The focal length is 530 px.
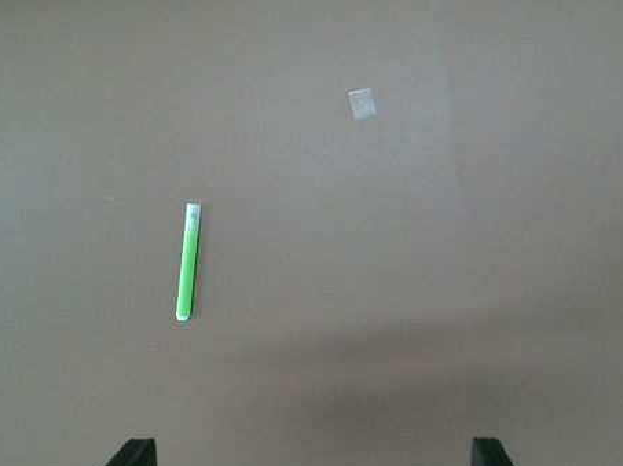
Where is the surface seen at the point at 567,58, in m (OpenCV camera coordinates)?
(0.268, -0.183, 0.543)

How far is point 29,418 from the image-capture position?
651mm

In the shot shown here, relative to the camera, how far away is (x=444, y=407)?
577 millimetres

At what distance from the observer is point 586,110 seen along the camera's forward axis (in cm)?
54.2

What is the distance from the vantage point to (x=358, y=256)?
1.918ft

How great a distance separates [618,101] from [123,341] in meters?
0.607

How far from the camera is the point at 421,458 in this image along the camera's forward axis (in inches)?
22.95

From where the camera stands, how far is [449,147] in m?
0.565

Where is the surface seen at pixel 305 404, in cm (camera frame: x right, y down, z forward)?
(-0.6, 19.5, 60.0)

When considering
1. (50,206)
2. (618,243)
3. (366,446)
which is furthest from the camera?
(50,206)

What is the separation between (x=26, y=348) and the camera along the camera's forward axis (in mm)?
648

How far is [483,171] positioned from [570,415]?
0.933 feet

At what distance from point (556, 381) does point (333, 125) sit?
0.370 meters

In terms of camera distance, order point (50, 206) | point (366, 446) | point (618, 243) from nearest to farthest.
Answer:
point (618, 243), point (366, 446), point (50, 206)

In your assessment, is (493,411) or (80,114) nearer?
(493,411)

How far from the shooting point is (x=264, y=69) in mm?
591

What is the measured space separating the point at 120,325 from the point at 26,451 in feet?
0.653

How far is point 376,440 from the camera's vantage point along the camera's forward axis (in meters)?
0.590

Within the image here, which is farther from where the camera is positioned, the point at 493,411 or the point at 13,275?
the point at 13,275

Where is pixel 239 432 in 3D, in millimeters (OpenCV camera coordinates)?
(-81, 230, 613)

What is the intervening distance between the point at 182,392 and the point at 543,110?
50.9 centimetres

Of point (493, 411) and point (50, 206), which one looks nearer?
point (493, 411)

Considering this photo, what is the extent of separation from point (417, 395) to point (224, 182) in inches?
12.58
